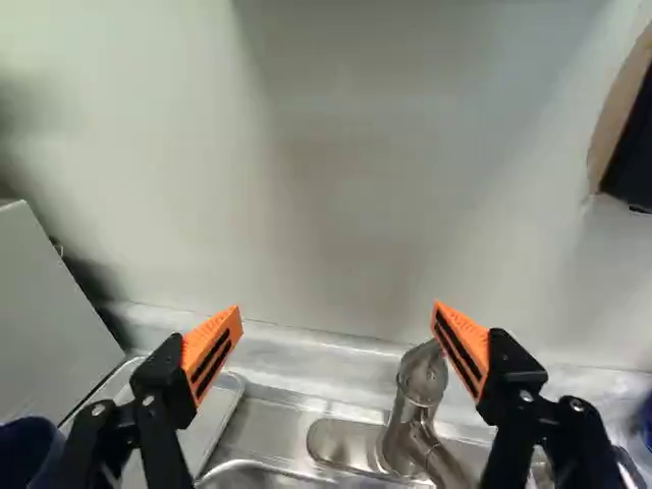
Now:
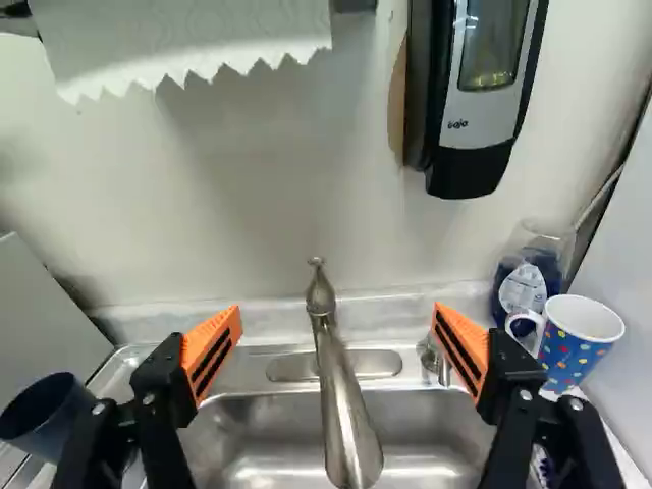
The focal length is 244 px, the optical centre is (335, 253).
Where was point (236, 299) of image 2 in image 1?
[283, 326]
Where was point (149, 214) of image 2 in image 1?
[194, 202]
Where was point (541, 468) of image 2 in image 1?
out of view
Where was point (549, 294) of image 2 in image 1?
out of view
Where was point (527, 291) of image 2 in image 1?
out of view
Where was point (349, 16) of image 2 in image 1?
out of view
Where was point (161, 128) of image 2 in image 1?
[235, 82]
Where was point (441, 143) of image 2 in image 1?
out of view
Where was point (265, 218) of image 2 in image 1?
[350, 234]
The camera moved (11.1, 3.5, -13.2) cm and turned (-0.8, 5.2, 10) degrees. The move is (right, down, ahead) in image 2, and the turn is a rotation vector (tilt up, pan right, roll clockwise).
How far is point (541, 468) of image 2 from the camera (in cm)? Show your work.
Same point in image 1: out of view, so can't triangulate
Depth by eye ≈ 29.4 cm
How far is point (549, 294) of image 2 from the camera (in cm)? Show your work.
Same point in image 1: out of view, so can't triangulate
Depth by eye ≈ 38.0 cm
